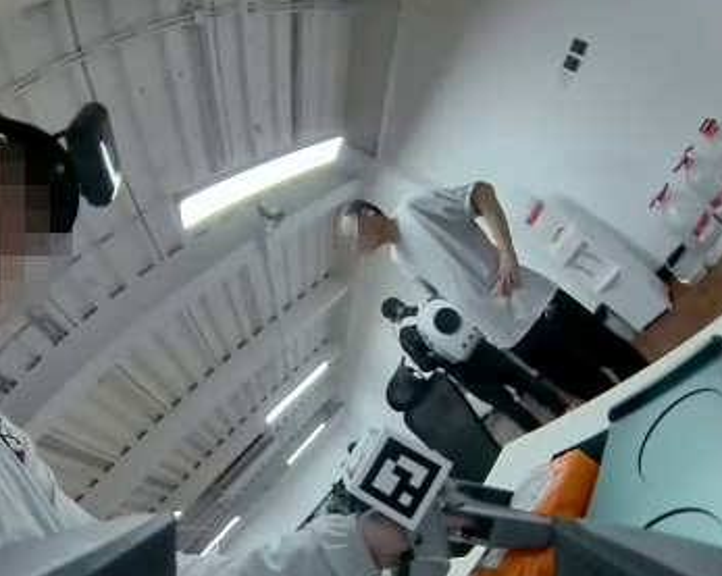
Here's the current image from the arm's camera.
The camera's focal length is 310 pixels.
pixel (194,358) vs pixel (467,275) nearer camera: pixel (467,275)
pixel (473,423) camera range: 1.01 metres
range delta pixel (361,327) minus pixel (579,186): 2.33 metres
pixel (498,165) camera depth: 2.35 metres
